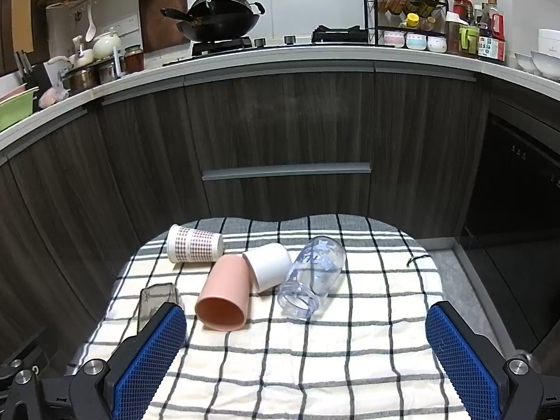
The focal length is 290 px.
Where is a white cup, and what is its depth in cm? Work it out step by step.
Position in the image: (270, 262)
Opposite edges: (251, 272), (290, 259)
Size in pixels = √((290 - 251)² + (272 - 259)²) = 41 px
Physical size ≈ 6.5 cm
Distance = focal length × physical size / size in pixels = 290 × 6.5 / 41 = 46.0 cm
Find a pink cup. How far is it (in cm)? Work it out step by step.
Position in the image: (218, 307)
Opposite edges: (201, 289), (249, 295)
Size in pixels = √((249 - 201)² + (295 - 289)²) = 48 px
Physical size ≈ 6.8 cm
Distance = focal length × physical size / size in pixels = 290 × 6.8 / 48 = 41.1 cm
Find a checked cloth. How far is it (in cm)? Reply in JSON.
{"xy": [339, 410], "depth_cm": 29.6}
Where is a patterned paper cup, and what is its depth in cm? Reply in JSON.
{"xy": [188, 245], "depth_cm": 49.3}
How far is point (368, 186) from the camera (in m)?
1.027
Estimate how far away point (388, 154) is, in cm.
95.7
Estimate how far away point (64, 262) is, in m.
0.690
